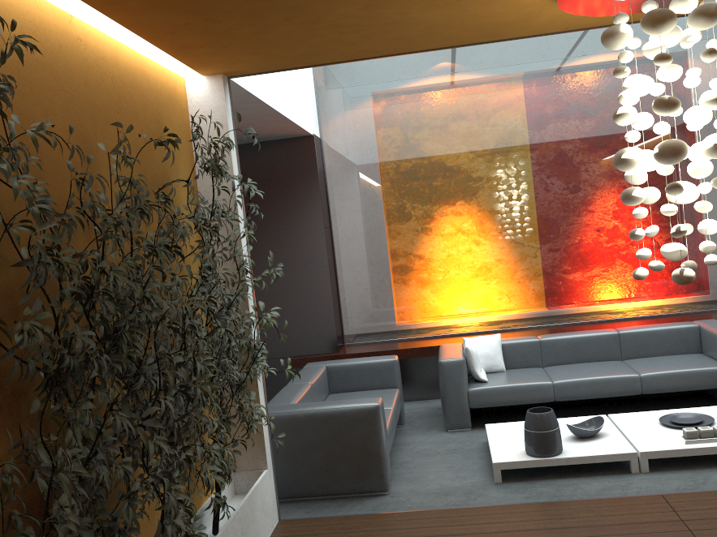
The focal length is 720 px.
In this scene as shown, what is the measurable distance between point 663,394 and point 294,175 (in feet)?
14.4

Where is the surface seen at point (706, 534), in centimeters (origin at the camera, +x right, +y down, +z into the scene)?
(192, 147, 397)

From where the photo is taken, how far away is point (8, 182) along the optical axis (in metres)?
2.43

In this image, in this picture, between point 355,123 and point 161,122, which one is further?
point 355,123

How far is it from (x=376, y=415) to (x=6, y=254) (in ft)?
10.1

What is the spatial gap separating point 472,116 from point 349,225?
187cm

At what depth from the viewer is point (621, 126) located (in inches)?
310

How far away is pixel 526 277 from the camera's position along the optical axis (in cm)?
809

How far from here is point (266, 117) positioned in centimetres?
641

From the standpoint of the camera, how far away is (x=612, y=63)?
7841 millimetres

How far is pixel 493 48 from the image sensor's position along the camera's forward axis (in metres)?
7.98

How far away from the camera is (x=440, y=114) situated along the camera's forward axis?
8.09 metres

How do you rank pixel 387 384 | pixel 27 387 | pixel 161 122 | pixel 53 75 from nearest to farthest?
pixel 27 387, pixel 53 75, pixel 161 122, pixel 387 384

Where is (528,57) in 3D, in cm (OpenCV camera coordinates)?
(189, -234, 794)

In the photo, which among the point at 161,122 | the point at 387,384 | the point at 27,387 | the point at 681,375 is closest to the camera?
the point at 27,387

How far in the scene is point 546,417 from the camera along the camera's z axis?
5.12 metres

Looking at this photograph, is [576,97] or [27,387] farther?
[576,97]

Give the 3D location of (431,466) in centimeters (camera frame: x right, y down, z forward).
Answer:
(57, 155, 565)

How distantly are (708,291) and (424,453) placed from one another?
3994mm

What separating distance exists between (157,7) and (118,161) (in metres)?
0.73

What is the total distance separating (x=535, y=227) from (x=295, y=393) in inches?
145

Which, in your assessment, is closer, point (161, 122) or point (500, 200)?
point (161, 122)

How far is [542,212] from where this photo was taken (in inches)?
316
